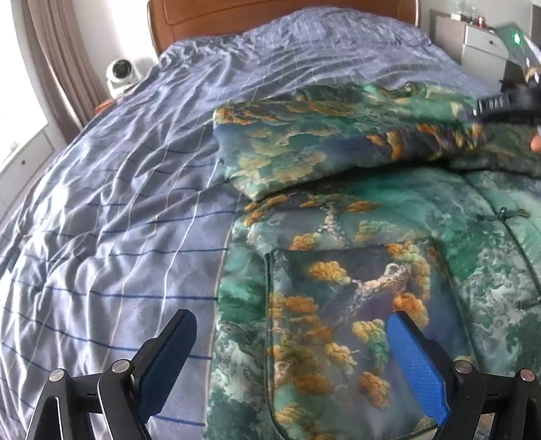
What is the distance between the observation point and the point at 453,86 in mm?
521

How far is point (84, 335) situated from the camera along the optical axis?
19.0cm

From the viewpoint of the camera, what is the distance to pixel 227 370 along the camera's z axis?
133mm

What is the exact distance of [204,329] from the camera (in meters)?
0.177

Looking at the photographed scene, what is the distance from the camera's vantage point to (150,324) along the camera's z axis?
185mm

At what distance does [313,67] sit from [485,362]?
78.2cm

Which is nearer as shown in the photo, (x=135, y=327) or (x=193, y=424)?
(x=193, y=424)

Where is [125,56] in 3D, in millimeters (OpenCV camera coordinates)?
(-1170, -1322, 1497)

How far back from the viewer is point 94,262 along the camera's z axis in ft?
0.812

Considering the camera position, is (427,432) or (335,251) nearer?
(427,432)

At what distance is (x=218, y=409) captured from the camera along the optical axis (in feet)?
0.374

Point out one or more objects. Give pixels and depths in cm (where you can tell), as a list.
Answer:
- large green jacket [375,267]: 16.9 cm
- patch pocket [350,341]: 13.8 cm
- wooden headboard [284,5]
- blue-grey checked duvet [106,216]: 30.2 cm

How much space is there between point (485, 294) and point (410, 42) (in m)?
1.334

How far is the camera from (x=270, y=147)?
9.79 inches

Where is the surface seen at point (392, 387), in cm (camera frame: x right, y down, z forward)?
(6.9, 9.6, 11.2)

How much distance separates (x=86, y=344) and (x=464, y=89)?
0.953m

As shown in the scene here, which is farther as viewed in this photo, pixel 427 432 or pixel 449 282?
pixel 449 282

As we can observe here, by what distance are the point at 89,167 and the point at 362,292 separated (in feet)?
1.759
